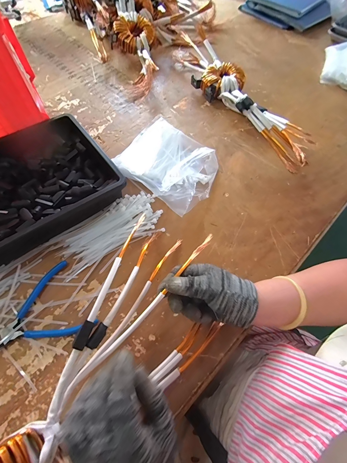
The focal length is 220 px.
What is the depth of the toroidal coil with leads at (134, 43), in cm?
66.1
